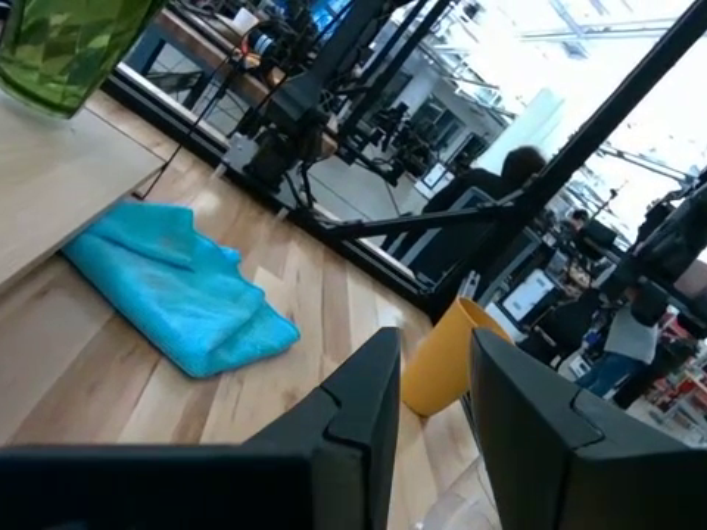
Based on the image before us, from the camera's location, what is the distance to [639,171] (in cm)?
392.6

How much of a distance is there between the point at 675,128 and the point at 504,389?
4.693 meters

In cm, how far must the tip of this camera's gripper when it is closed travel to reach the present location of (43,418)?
23.4

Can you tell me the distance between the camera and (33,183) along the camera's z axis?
0.329 metres

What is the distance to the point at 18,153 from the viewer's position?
34.6cm

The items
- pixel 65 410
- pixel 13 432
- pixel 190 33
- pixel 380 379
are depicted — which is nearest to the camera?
pixel 380 379

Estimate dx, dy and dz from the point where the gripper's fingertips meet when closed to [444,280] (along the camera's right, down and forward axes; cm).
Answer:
(13.8, 0.7, 70.9)

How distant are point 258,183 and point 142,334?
417 millimetres

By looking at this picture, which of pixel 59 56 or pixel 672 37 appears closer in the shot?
pixel 59 56

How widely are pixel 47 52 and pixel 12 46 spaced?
0.024 meters

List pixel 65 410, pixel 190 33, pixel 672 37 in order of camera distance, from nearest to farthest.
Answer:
pixel 65 410 → pixel 672 37 → pixel 190 33

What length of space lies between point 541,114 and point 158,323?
4406 millimetres

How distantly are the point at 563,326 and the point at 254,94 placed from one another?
4.126ft

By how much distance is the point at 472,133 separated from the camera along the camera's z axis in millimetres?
4266

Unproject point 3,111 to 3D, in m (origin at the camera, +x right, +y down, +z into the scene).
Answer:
(-0.261, -0.116, 0.382)

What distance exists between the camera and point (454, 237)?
3.099 ft

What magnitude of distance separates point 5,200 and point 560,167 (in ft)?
2.329

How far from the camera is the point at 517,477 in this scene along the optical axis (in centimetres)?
7.6

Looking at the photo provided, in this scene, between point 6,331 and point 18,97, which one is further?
point 18,97

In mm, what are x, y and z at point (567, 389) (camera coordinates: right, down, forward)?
(34, 20, 72)

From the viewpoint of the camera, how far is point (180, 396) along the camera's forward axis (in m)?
0.323

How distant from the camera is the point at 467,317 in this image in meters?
0.477

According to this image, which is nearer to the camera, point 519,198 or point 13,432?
point 13,432

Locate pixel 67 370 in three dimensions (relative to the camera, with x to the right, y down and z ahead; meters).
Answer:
(-0.162, 0.060, 0.284)

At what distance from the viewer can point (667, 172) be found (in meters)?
3.821

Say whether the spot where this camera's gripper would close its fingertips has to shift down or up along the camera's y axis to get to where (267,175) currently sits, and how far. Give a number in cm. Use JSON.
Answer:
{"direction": "up", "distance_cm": 15.4}

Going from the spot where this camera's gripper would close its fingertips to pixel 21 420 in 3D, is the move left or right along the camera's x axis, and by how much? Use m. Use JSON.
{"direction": "left", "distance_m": 0.181}
